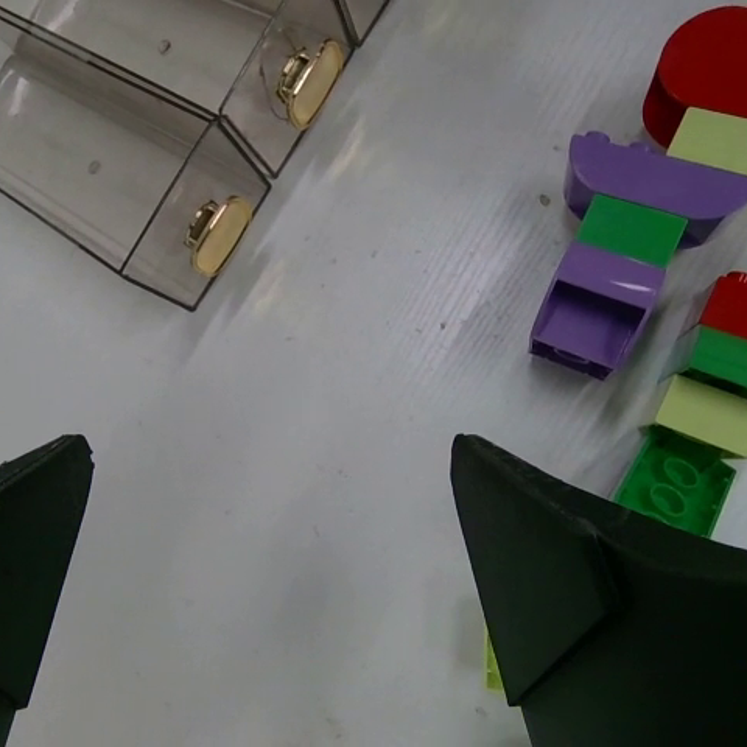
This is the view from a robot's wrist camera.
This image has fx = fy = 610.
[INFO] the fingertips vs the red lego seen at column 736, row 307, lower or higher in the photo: lower
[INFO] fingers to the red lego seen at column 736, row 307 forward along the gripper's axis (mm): 71
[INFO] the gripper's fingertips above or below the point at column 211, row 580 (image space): above
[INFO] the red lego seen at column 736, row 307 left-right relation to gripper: right
